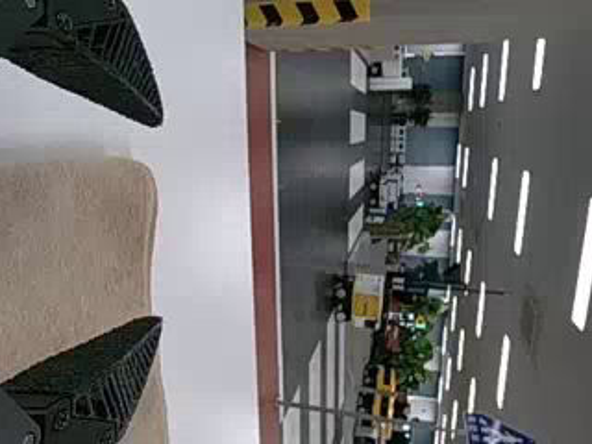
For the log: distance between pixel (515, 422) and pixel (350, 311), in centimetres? 296.8
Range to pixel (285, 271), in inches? 142.0
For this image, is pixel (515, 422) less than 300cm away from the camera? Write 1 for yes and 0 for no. 0
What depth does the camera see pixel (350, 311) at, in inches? 233.8
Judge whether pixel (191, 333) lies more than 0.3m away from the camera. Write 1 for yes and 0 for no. 1
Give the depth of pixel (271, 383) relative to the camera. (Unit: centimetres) 338.0
